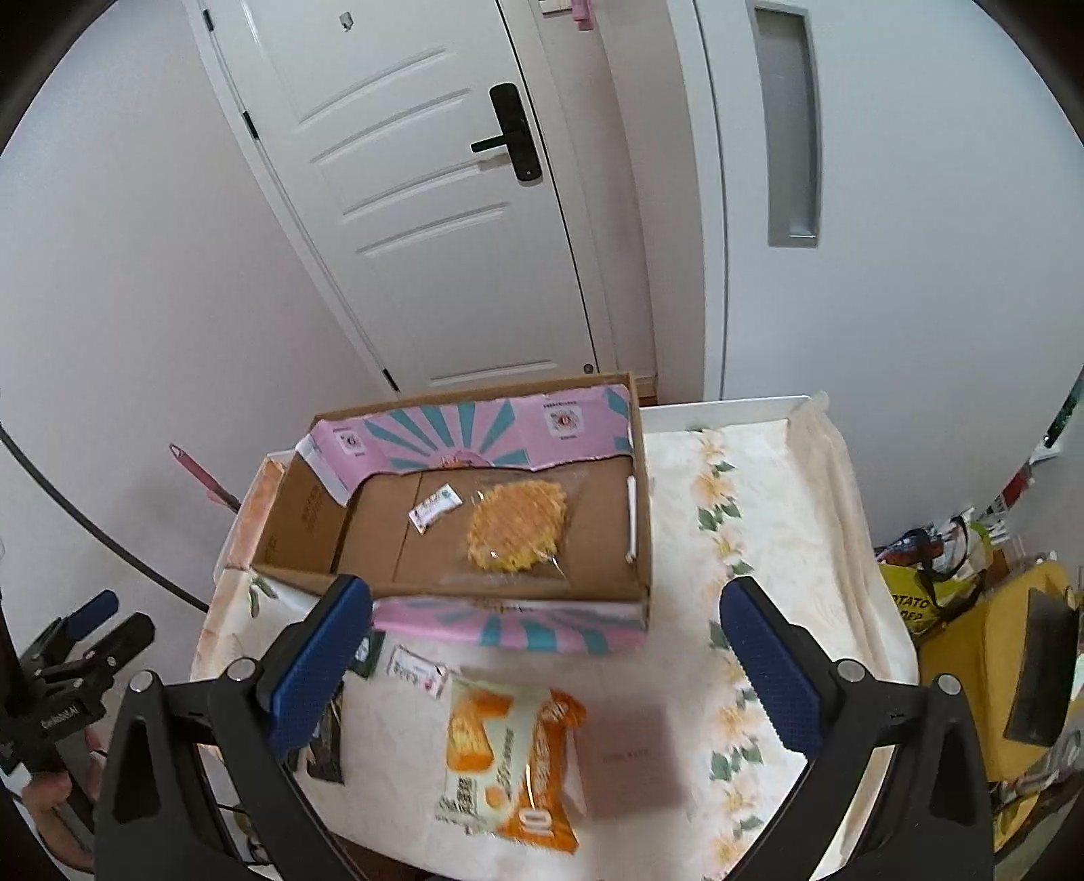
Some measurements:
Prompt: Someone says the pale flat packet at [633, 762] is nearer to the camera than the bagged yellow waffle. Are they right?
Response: Yes.

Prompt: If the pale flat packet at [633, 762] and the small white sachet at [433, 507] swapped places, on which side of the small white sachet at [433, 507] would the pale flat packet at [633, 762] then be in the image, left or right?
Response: Left.

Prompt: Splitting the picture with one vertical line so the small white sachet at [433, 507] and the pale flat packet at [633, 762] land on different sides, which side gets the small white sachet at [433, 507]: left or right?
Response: Left.

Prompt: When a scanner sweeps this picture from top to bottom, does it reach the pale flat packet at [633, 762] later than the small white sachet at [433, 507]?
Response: Yes.

